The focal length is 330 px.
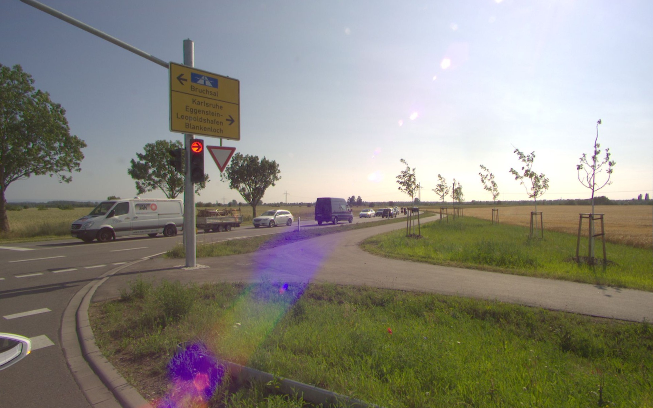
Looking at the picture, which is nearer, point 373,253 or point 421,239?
point 373,253

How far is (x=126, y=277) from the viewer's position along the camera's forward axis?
765 centimetres

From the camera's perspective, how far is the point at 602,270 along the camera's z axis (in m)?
10.8

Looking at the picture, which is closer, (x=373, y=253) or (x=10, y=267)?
(x=10, y=267)

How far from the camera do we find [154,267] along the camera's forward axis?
9005mm

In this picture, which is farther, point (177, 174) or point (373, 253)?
point (177, 174)

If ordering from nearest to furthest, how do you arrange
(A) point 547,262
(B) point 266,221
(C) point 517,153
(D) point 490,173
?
(A) point 547,262 → (C) point 517,153 → (B) point 266,221 → (D) point 490,173

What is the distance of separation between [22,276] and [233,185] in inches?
1735

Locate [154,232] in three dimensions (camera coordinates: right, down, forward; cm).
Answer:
(-1020, 124, 1971)

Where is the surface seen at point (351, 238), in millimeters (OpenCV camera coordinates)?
(1493, 1660, 20637)

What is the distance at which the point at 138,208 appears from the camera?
18951 mm

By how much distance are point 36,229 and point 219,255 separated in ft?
83.1

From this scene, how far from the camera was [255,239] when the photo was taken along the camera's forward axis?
703 inches

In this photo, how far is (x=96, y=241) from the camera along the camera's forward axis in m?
17.7

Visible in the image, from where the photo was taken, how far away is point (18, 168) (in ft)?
87.0

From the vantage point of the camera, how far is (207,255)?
11858mm

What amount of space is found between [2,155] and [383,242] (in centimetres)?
2982

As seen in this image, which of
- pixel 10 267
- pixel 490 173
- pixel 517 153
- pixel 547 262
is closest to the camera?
pixel 10 267

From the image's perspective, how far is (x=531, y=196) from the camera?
857 inches

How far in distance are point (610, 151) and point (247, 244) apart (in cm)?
1458

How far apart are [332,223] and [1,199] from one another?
87.2ft

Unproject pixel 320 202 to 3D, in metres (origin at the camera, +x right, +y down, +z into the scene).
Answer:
(-0.64, -0.72, 32.19)

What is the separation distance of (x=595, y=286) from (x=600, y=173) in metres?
6.37
